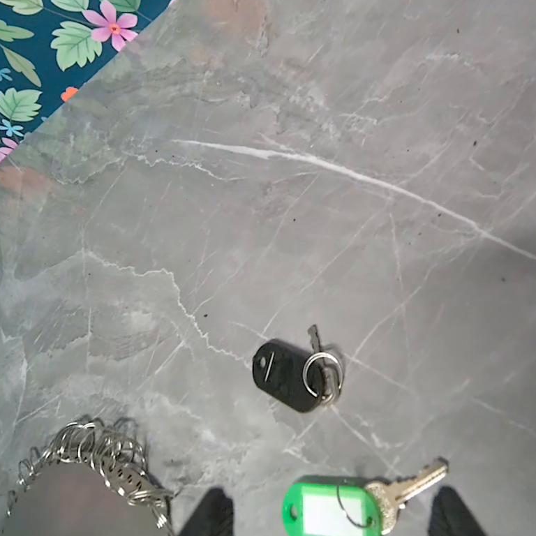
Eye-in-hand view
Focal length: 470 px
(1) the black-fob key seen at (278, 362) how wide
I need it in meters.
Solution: Approximately 0.025 m.
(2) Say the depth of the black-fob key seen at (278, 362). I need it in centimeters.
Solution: Approximately 22.9 cm.
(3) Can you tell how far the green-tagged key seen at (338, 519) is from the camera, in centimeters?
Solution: Approximately 18.3 cm.
